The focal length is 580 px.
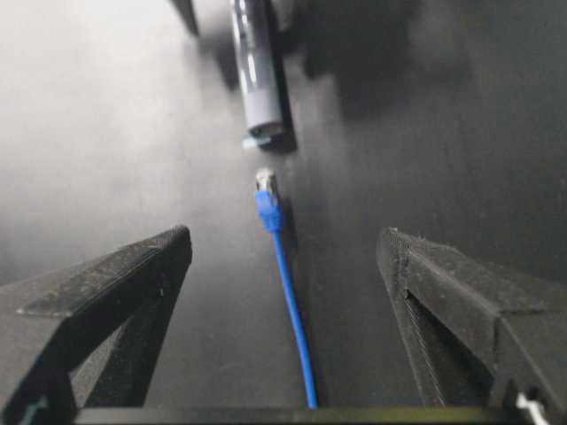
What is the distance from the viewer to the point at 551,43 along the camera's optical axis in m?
0.336

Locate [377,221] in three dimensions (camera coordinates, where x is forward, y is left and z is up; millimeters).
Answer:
(324, -55, -1)

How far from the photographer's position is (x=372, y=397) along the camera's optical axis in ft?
0.981

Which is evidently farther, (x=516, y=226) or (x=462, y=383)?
(x=516, y=226)

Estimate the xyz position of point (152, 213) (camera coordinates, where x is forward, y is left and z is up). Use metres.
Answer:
(0.354, 0.078, 0.004)

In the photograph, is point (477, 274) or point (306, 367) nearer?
point (477, 274)

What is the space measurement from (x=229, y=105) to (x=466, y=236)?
6.51 inches

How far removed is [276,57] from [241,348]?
18.3 centimetres

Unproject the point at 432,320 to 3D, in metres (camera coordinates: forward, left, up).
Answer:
(0.130, -0.034, -0.023)

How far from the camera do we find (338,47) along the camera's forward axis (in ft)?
1.191

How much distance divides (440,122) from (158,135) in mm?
175

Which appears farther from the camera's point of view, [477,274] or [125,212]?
[125,212]

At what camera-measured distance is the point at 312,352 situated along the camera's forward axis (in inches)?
12.25

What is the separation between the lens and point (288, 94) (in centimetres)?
36.0

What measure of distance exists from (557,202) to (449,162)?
0.060 m

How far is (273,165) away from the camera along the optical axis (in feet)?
1.141

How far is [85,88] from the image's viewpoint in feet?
1.291

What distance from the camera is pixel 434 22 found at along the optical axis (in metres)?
0.354

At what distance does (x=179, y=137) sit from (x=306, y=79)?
0.088 m

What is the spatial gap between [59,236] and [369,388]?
210 mm

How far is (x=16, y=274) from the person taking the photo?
0.361m
